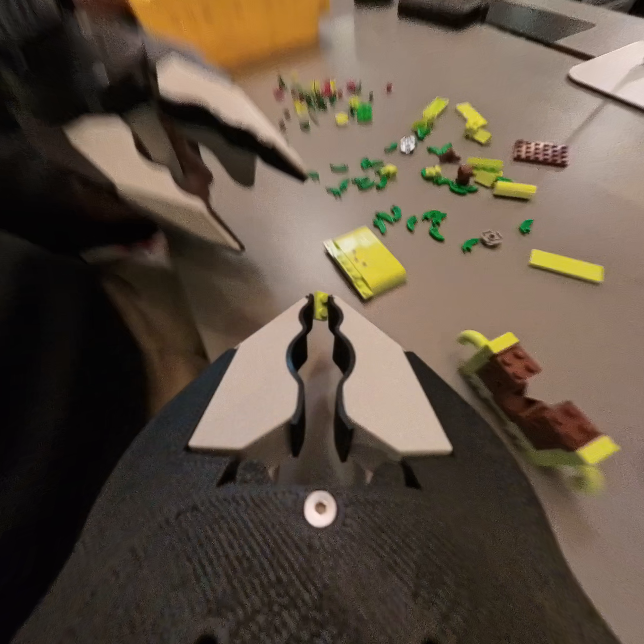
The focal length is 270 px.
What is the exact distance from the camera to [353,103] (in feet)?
1.12

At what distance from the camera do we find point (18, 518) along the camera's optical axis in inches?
4.93

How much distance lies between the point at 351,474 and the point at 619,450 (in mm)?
149

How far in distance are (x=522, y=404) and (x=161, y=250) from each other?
0.31m

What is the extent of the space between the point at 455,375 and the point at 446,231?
0.13 m

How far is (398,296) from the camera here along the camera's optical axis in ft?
0.68

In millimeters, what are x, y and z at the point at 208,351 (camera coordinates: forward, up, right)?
(196, -21, -82)

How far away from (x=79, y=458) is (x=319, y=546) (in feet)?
0.60

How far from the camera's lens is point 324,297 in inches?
5.72

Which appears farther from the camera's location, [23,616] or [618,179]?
[618,179]

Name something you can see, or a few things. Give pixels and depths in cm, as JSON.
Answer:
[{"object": "lime plate assembly", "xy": [365, 266], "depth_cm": 21.1}, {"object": "yellow bin", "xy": [226, 28], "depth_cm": 40.5}]

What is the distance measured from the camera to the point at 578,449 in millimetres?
119

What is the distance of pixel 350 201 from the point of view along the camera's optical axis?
0.865ft

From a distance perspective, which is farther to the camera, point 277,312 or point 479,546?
point 277,312

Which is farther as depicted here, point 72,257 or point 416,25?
point 416,25

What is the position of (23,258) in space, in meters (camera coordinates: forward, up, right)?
(0.184, 0.043, -0.203)

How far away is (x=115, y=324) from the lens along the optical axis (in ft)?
0.71

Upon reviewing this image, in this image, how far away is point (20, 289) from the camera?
0.548 ft
